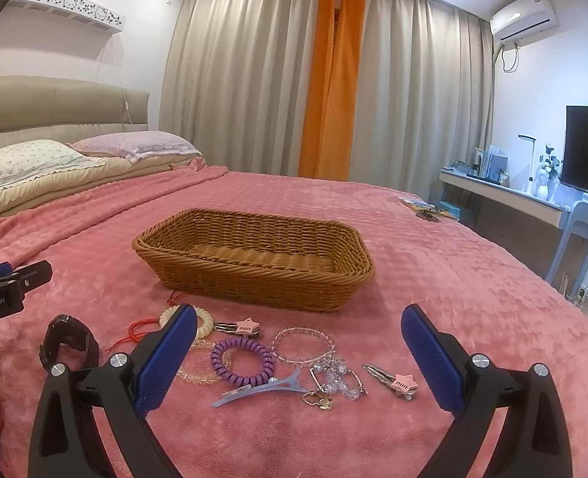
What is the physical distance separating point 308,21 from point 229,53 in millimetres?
749

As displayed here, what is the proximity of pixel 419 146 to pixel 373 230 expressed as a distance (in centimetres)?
177.9

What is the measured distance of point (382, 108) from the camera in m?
1.83

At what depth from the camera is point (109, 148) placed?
815mm

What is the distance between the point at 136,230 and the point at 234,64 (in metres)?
2.01

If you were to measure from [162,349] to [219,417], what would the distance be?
113 millimetres

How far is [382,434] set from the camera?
0.434ft

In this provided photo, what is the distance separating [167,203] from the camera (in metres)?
0.69

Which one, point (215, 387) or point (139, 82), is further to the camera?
point (139, 82)

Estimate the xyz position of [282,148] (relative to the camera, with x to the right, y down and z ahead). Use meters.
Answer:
(-0.099, -0.746, 1.992)

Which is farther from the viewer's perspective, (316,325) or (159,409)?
(316,325)

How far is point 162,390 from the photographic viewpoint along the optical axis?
0.218ft

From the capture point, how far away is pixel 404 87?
1.74m

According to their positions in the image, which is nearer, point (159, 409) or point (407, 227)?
point (159, 409)

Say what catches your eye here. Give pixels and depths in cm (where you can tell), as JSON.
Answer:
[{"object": "clear bead bracelet", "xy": [304, 343]}, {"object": "black watch", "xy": [71, 343]}, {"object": "blue hair clip", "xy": [236, 395], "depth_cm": 16.2}, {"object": "desk", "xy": [503, 194], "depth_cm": 107.2}, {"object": "empty wicker basket", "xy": [257, 259]}, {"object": "red cord", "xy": [139, 329]}]

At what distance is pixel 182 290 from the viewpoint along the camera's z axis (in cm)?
28.9

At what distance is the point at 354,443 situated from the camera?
0.13m

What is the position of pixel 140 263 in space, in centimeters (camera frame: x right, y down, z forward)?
(-23.7, 3.7, 33.7)
